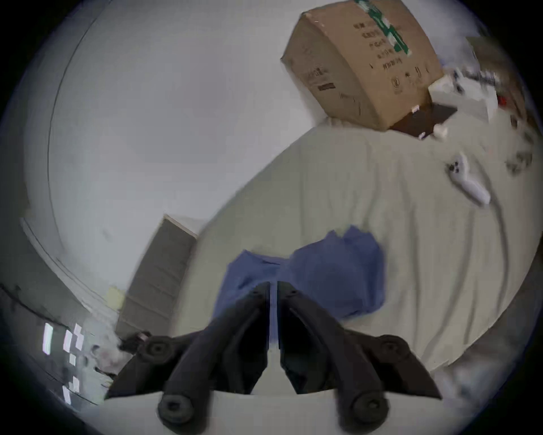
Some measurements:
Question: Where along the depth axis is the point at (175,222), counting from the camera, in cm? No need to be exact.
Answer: 135 cm

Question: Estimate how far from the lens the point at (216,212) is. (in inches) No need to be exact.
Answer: 52 in

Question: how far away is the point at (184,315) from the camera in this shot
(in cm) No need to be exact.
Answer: 77 cm

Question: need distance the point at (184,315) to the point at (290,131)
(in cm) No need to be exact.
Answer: 136 cm

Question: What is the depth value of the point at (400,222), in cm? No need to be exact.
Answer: 26 cm

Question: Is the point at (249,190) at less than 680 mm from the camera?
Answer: No

